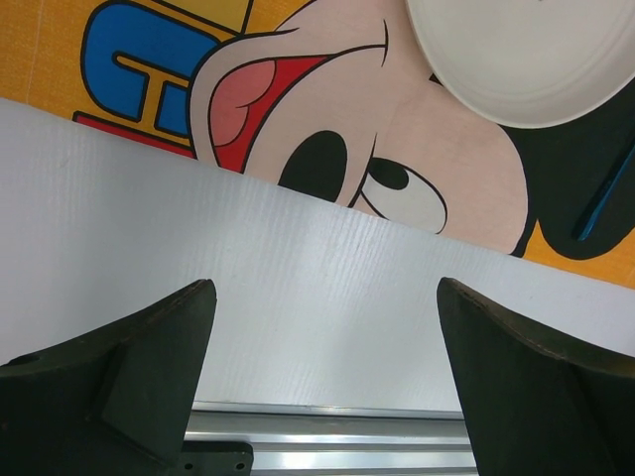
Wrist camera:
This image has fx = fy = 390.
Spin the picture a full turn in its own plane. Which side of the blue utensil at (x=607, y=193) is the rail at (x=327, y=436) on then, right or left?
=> left
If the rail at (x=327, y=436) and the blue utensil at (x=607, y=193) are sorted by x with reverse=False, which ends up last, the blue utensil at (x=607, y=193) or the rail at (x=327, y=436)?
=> the blue utensil
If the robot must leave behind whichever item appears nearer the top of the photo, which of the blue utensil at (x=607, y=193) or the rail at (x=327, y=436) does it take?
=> the rail
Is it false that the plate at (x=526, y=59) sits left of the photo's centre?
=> yes
